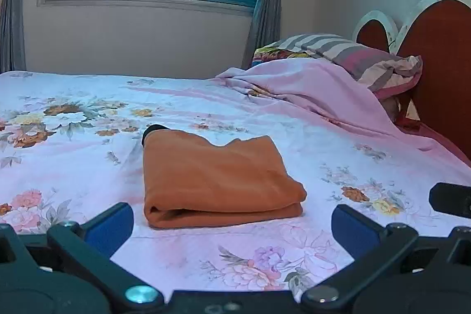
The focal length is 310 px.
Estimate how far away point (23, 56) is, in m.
1.730
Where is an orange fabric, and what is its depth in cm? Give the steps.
Position in the image: (198, 182)
Opposite edges: (144, 179), (289, 176)
Span in pixels = sqrt((289 - 144)**2 + (179 - 176)**2) = 145 px
Physical span ~ 24.3 cm
Distance from the camera = focal length * physical span / span in pixels = 310 * 24.3 / 145 = 52.0 cm
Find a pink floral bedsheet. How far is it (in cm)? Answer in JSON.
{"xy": [31, 152], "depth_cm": 57.5}
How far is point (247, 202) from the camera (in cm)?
47.0
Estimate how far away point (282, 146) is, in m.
0.799
